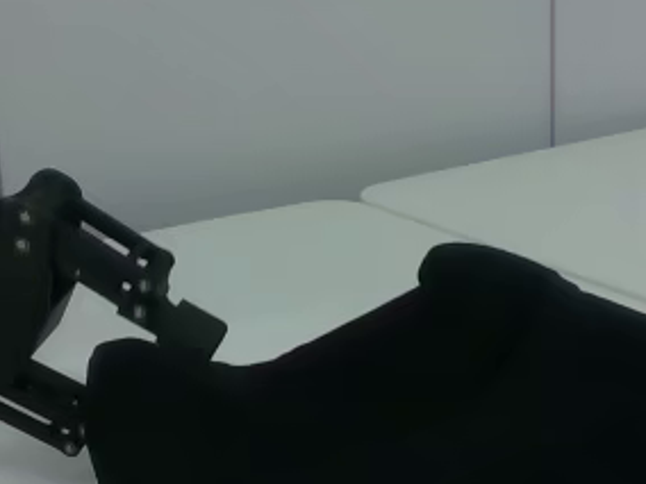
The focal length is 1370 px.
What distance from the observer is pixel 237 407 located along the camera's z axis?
485 mm

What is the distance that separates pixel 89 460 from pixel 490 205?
379 mm

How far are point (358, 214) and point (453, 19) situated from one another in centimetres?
17.3

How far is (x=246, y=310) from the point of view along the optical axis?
644 millimetres

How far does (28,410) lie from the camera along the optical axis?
1.515 feet

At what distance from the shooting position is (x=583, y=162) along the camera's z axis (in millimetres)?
908

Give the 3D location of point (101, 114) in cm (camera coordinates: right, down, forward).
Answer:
(-13.0, -7.5, 79.9)

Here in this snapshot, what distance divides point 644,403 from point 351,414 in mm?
103

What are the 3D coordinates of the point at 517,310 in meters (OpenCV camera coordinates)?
(0.075, 0.026, 0.536)

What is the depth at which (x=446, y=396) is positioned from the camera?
50.3 cm

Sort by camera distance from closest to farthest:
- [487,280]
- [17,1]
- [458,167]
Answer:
[487,280] → [17,1] → [458,167]

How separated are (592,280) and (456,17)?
0.290 metres

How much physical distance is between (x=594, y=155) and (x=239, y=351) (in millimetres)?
407

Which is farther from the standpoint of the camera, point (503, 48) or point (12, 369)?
point (503, 48)

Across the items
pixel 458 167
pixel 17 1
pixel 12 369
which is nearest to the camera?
pixel 12 369

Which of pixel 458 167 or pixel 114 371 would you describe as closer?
pixel 114 371

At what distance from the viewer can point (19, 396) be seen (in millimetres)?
457

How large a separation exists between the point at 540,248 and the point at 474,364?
21.3 cm

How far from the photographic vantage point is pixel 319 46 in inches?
33.74

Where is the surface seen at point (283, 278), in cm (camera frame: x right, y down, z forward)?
(-2.0, 1.8, 68.9)

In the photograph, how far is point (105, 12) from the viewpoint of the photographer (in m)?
0.782

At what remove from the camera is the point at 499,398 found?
502 mm

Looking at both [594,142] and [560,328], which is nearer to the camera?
[560,328]
